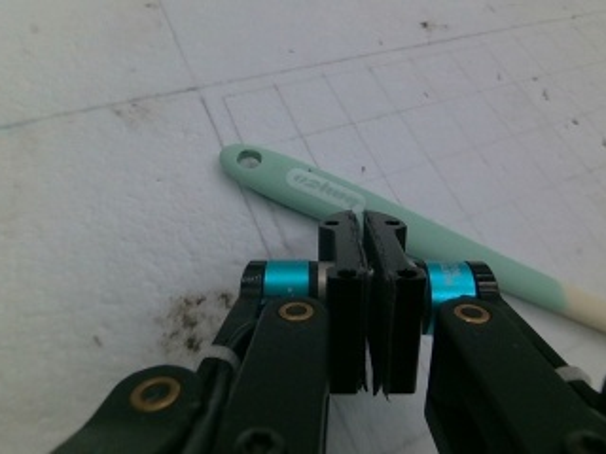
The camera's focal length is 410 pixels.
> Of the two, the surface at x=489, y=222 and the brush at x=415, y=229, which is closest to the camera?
the brush at x=415, y=229
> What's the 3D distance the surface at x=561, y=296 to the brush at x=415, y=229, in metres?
0.051 m
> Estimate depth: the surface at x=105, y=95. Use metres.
0.139 m
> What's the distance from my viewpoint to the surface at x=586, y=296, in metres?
0.122 m
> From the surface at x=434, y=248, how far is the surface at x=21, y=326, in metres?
0.106 m
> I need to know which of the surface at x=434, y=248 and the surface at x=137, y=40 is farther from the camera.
the surface at x=137, y=40
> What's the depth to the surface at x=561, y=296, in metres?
0.120 m
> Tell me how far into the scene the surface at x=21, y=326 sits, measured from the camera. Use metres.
0.102 m
